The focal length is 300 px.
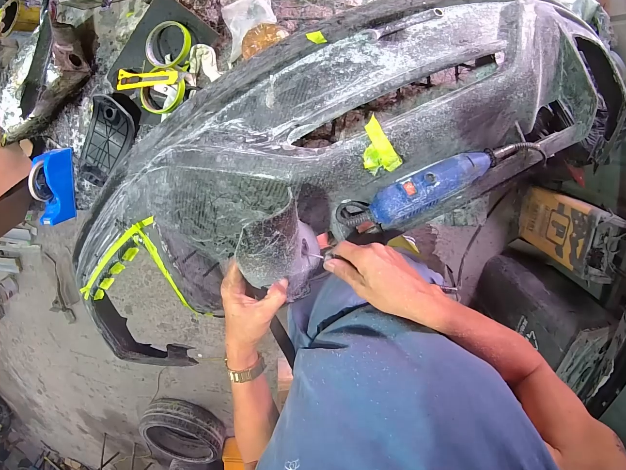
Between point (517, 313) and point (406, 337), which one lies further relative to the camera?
point (517, 313)

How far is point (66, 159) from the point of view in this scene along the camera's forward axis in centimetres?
46.1

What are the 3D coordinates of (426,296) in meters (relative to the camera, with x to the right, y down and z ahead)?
(0.131, 0.069, 0.319)

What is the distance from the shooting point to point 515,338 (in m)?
0.300

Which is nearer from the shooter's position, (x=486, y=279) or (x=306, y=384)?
(x=306, y=384)

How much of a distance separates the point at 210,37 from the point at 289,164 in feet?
0.967

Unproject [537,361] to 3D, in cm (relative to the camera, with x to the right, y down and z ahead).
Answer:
(29.4, 15.9, 27.7)

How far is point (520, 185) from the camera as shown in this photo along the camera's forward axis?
1.375m

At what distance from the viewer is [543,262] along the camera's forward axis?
4.116 ft

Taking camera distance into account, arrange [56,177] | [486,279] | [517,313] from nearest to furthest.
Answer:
[56,177] < [517,313] < [486,279]

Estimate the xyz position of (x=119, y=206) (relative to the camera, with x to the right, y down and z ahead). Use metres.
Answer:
(-0.298, -0.046, 0.390)

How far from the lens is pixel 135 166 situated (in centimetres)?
39.6

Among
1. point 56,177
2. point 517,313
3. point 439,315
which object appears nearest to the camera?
point 439,315

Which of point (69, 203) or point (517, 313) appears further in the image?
point (517, 313)

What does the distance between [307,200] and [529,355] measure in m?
0.355

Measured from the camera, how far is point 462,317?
30.9 centimetres

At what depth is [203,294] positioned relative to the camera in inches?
17.53

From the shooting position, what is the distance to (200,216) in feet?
1.310

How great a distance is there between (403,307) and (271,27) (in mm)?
423

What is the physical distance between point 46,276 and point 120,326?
146.5cm

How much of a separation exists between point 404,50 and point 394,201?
0.203 m

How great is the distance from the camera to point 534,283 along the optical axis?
1133 millimetres

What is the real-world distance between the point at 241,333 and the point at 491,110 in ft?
1.425
